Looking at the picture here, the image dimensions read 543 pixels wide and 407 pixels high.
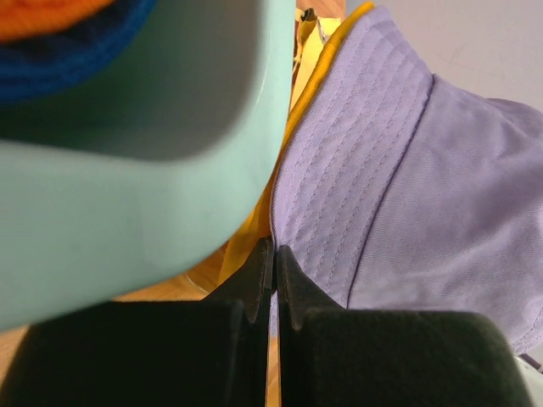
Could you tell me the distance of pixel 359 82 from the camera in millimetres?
178

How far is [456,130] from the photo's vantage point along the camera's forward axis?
19.8cm

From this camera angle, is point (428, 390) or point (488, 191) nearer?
point (428, 390)

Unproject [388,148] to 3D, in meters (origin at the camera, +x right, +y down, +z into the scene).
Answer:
(0.062, -0.032, 0.184)

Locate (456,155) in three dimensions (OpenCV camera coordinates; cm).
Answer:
(10.6, -3.0, 19.3)

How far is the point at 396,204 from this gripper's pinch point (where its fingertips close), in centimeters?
7.4

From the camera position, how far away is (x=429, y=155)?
189 mm

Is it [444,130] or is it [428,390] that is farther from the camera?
[444,130]

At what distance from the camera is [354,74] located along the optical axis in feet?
0.577

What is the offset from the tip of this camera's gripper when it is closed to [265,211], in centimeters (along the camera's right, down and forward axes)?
(-0.5, -1.6, 0.1)

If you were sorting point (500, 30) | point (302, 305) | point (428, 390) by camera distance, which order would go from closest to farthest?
point (428, 390), point (302, 305), point (500, 30)

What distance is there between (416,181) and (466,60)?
0.585 m

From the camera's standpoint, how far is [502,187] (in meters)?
0.188

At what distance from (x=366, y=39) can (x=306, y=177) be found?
87mm

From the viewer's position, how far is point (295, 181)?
158mm

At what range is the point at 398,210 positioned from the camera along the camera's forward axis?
0.583 ft

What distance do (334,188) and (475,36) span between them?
63.7 centimetres

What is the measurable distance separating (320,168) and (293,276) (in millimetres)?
80

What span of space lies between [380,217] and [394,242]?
0.050ft

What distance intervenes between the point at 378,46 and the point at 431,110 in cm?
5.0

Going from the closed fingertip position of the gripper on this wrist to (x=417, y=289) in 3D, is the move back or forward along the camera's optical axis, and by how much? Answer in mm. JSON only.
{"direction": "forward", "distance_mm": 27}

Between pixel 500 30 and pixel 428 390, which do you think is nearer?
pixel 428 390

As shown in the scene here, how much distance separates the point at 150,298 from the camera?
0.735 ft

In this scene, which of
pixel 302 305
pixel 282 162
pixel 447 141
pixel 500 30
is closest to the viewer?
pixel 302 305

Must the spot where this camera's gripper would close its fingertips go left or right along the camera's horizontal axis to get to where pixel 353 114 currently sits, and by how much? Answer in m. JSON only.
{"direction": "right", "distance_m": 0.042}

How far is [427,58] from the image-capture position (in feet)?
2.128

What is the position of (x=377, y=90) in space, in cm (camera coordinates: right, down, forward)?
(5.7, -6.5, 18.5)
